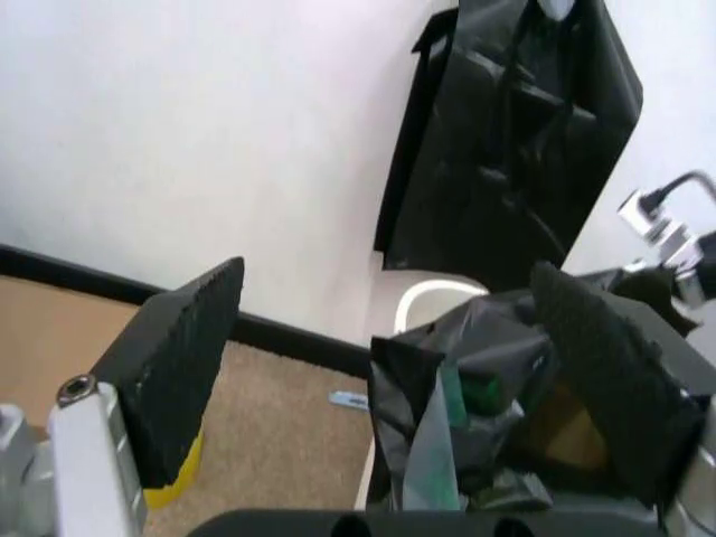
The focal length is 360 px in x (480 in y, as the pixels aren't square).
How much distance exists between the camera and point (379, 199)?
1.978 ft

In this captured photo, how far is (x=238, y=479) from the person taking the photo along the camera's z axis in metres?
0.504

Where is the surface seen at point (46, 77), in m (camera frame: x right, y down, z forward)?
(-0.437, -0.205, 0.503)

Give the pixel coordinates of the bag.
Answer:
(492, 380)

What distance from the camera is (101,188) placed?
56.2 cm

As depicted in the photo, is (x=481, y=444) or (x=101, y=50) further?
(x=101, y=50)

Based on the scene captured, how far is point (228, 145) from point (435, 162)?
0.312 m

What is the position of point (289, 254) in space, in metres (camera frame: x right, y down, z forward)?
(-0.118, -0.023, 0.626)

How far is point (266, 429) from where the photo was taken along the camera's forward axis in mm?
576

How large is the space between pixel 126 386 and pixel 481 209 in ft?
1.849

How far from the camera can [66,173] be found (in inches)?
21.69

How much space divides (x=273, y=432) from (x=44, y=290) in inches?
14.50

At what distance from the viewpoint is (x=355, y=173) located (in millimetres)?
584

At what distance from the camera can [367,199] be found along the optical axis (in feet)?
1.973

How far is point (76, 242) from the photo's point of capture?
592mm

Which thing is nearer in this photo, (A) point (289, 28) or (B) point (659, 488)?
(B) point (659, 488)

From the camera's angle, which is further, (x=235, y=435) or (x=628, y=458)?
(x=235, y=435)

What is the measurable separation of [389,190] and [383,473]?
404 millimetres
